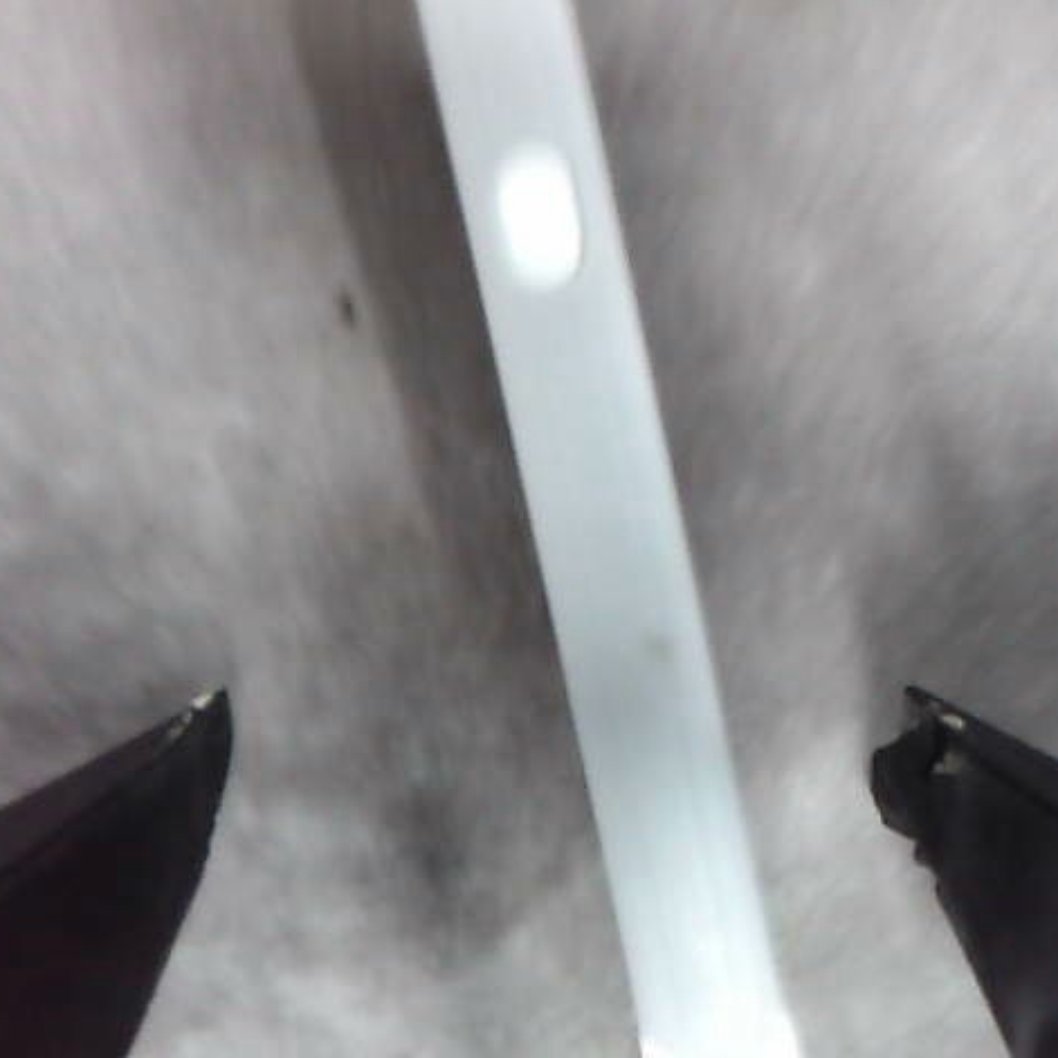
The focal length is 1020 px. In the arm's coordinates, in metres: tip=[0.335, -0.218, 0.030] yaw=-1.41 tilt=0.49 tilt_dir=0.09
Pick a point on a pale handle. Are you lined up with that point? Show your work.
Pale handle: pixel (594, 544)
Where the gripper would land: (568, 755)
Offset right in the picture: about 0.002 m
Offset up in the picture: about 0.027 m
Picture right, in the arm's axes = (cos(yaw), sin(yaw)) = (cos(-1.41), sin(-1.41)) = (0.160, -0.987)
Picture up, in the arm's axes = (-sin(yaw), cos(yaw)) = (0.987, 0.160)
Move = offset right * picture right + offset up * picture up = 0.002 * (0.160, -0.987) + 0.027 * (0.987, 0.160) = (0.027, 0.002) m
New position = tip + move = (0.335, -0.218) + (0.027, 0.002) = (0.362, -0.216) m
Distance to move = sqrt(0.027^2 + 0.002^2) = 0.027 m
Lined up (within 0.02 m)? 0.027 >= 0.02, so no
